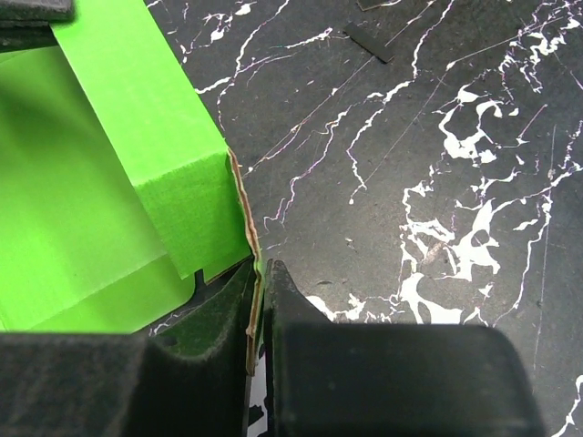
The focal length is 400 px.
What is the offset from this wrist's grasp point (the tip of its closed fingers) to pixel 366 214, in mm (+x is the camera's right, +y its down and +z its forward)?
(45, -21, 26)

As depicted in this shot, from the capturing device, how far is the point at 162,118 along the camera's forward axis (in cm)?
9.1

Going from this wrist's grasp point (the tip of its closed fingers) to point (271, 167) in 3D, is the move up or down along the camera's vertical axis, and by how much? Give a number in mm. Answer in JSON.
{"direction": "up", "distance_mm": 42}

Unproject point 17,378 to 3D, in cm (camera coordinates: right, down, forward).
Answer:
(-2.2, 1.3, 3.0)

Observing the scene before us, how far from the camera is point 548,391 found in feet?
0.502

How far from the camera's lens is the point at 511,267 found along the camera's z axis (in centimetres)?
17.0

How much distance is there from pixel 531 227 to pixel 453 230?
36 mm

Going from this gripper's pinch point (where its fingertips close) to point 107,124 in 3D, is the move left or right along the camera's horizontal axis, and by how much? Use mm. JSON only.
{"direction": "left", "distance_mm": 29}

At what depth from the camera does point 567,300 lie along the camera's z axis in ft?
0.545

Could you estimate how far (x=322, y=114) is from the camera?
19.1 cm

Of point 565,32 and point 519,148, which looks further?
point 565,32

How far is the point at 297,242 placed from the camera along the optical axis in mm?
169

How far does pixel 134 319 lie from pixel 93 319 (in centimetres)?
1.6

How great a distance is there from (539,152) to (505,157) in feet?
0.058

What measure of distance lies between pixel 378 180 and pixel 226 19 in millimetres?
118

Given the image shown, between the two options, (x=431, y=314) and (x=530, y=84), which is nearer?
(x=431, y=314)

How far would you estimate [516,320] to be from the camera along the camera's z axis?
0.532 ft

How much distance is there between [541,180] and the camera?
0.605 ft

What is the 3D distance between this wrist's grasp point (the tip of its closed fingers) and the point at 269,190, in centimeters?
4.2

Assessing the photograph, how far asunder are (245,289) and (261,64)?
0.426 ft

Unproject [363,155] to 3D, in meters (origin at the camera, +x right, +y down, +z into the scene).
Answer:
(0.033, -0.029, 0.185)

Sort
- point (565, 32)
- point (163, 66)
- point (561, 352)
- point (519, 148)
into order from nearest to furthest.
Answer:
1. point (163, 66)
2. point (561, 352)
3. point (519, 148)
4. point (565, 32)

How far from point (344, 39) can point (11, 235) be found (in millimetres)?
182

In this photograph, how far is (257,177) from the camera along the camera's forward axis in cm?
17.8

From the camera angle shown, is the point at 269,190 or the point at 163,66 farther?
the point at 269,190

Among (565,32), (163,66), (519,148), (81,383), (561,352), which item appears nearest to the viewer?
(81,383)

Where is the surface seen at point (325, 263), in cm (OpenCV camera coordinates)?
(1.4, 1.9, 16.7)
